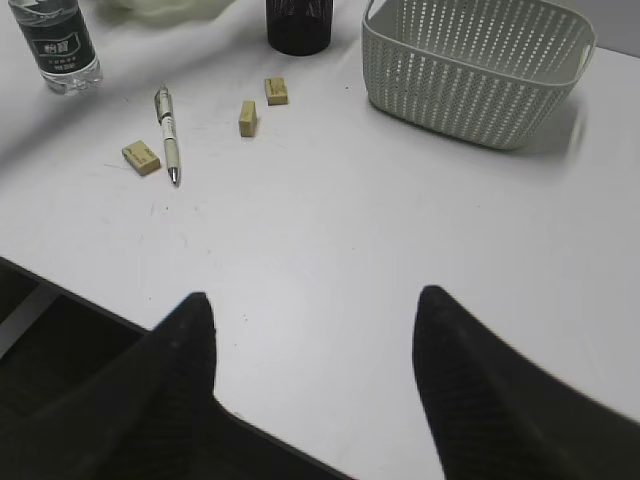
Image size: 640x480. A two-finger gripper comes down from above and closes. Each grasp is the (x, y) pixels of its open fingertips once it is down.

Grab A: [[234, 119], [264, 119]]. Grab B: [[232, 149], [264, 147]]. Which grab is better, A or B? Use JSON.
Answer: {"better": "A", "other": "misses"}

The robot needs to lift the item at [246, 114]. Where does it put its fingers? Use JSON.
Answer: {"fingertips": [[232, 121], [266, 124]]}

